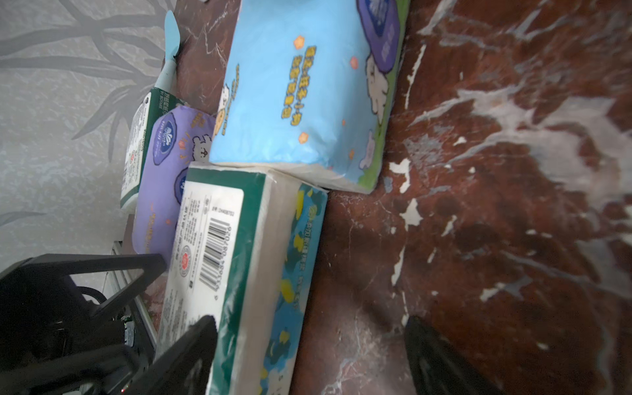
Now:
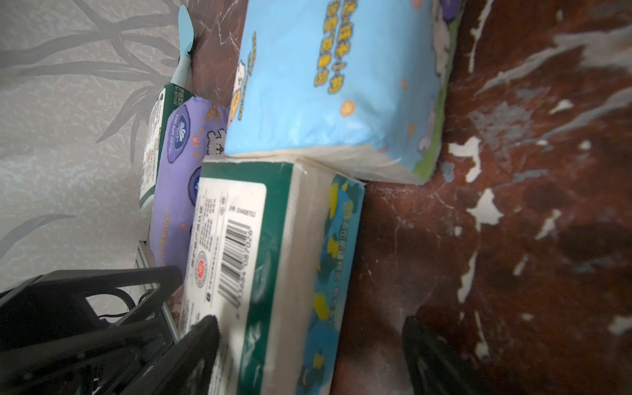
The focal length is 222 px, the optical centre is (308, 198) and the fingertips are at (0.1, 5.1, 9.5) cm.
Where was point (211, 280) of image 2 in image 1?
[194, 270]
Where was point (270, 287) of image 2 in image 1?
[244, 273]
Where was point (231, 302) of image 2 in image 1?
[210, 286]
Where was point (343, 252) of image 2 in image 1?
[307, 247]
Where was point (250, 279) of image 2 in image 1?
[228, 267]
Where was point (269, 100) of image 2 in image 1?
[248, 122]
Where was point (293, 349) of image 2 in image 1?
[263, 323]
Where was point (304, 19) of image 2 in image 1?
[276, 65]
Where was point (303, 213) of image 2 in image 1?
[273, 214]
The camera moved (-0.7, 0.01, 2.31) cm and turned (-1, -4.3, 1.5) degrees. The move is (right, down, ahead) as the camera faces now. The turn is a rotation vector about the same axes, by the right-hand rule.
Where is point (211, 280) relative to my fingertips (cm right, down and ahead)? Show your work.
Same point in image 1: (194, 270)
Lens distortion: small
With the camera's turn undone = (194, 270) rotated by (1, 4.3, -1.5) degrees = (217, 266)
Parallax in y = 266 - 280 = -14 px
Pixels from centre = 266 - 198 = 68 px
Depth = (focal length * move down - pixels from centre * move ahead) / parallax = (222 * 0.01 - 68 * 2.31) / (-14) = (2.22 - 157.08) / (-14) = -154.86 / (-14) = 11.1 cm
Right of the camera ≈ -4.8 cm
Down from the camera ≈ 3.8 cm
Offset = (right, down, depth) - fingertips = (-4.8, 3.8, 11.1) - (0.1, 5.1, 9.5) = (-4.9, -1.3, 1.6) cm
If I closed now, would that point be between the fingertips? no
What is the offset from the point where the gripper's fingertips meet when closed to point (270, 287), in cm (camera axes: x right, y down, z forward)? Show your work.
Same point in image 1: (244, 273)
Lens distortion: small
With the camera's turn undone = (244, 273) rotated by (1, 4.3, -1.5) degrees = (264, 269)
Parallax in y = 269 - 287 = -18 px
Pixels from centre = 269 - 198 = 71 px
Depth = (focal length * move down - pixels from centre * move ahead) / parallax = (222 * 0.01 - 71 * 2.31) / (-18) = (2.22 - 164.01) / (-18) = -161.79 / (-18) = 9.0 cm
Right of the camera ≈ -1.5 cm
Down from the camera ≈ 3.3 cm
Offset = (right, down, depth) - fingertips = (-1.5, 3.3, 9.0) - (0.1, 5.1, 9.5) = (-1.6, -1.8, -0.5) cm
If I closed now, would that point be between the fingertips? maybe
